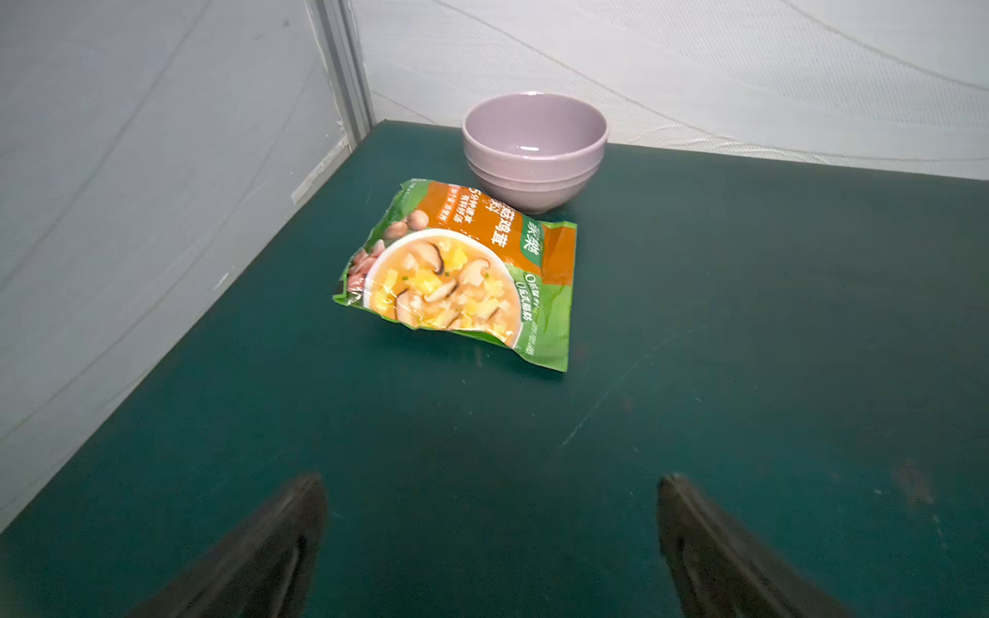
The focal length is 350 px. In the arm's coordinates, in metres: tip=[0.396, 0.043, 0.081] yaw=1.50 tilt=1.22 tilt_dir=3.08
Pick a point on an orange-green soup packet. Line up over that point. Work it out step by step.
Orange-green soup packet: pixel (461, 267)
Where the gripper would land: (492, 562)
Gap right in the picture ≈ -0.020 m
Gap up in the picture ≈ 0.149 m
Picture right, in the arm's axes = (cos(yaw), sin(yaw)) = (cos(1.50), sin(1.50)) = (0.071, 0.997)
Picture up, in the arm's axes = (-sin(yaw), cos(yaw)) = (-0.997, 0.071)
Move = gap right × picture right + gap up × picture up = -0.020 × (0.071, 0.997) + 0.149 × (-0.997, 0.071) = (-0.150, -0.009) m
New position = tip + move = (0.396, 0.043) + (-0.150, -0.009) = (0.246, 0.034) m
Length of the move = √((-0.150)² + (-0.009)²) = 0.150 m
Already lined up (within 0.02 m)? 0.150 ≥ 0.02, so no
